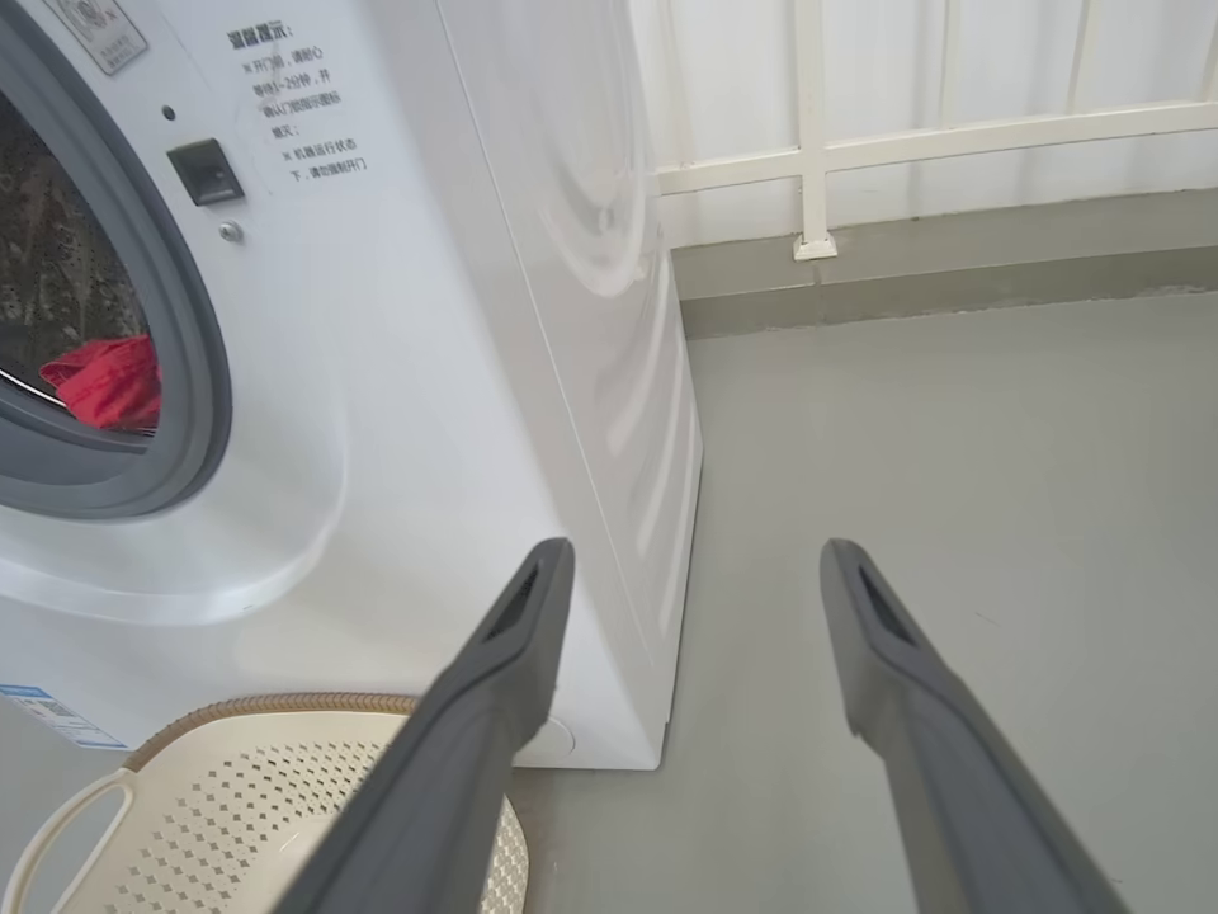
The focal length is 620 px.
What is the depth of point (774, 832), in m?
0.45
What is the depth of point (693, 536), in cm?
69.5
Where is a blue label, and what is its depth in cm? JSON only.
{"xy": [43, 714], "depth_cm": 53.7}
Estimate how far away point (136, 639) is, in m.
0.42
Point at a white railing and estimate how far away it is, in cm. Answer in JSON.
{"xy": [1006, 132], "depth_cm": 94.4}
